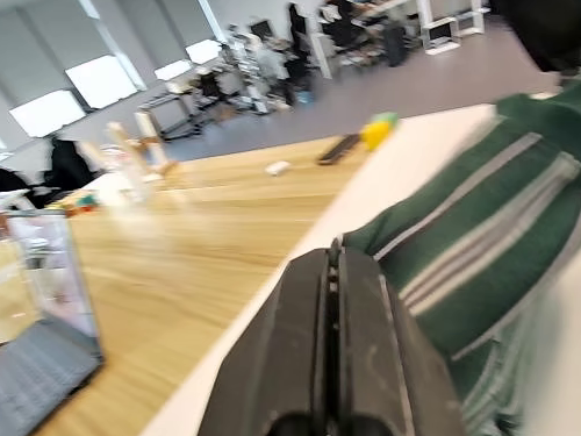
Next: pixel x=379, y=293 or pixel x=509, y=229, which is closer to the camera?
Pixel x=379, y=293 is closest.
In this picture, how far from the camera is pixel x=485, y=230? Measure in inches. No need to be exact.
About 5 inches.
How far into the scene is pixel x=571, y=212, counting from the camera? Measure in inches. No need to be exact.
The depth is 5 inches.
What's the depth of pixel x=547, y=207 in this frame? Measure in inches. No need to be exact.
Around 5 inches.
